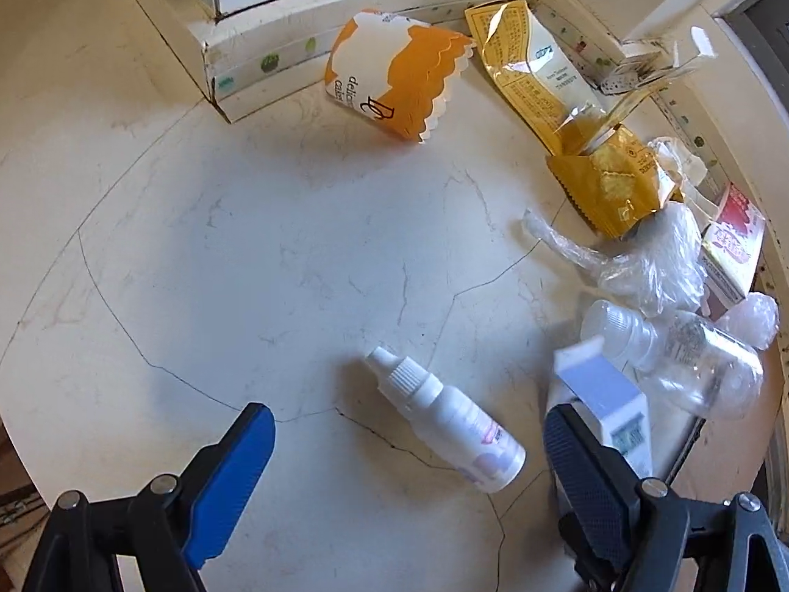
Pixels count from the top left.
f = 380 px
Q: Suppose the image is mirrored top-to-bottom; is the small white dropper bottle located at column 450, row 420 then positioned higher in it than the orange paper cup?
A) no B) yes
A: B
Q: If the image is revealed gradually from the bottom up, which of the small white dropper bottle located at column 450, row 420 or the orange paper cup appears first?
A) the small white dropper bottle B) the orange paper cup
A: A
